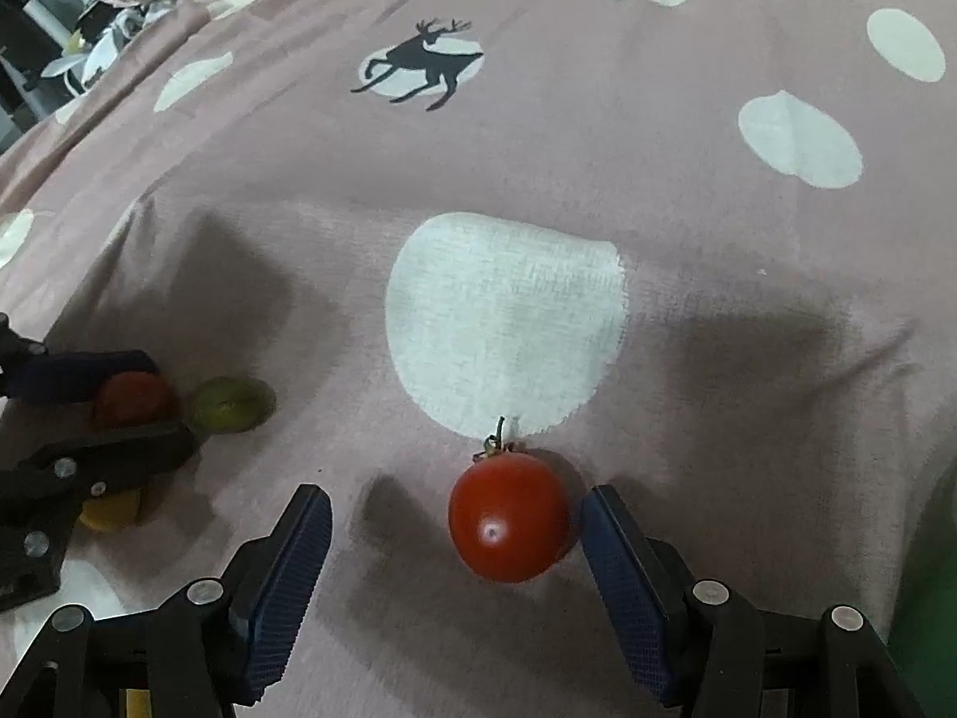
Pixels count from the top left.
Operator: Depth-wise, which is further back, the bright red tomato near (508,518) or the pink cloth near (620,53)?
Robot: The pink cloth
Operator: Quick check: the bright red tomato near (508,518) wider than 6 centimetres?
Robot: No
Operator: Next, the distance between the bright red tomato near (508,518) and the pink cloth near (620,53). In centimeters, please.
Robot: 24.5 centimetres
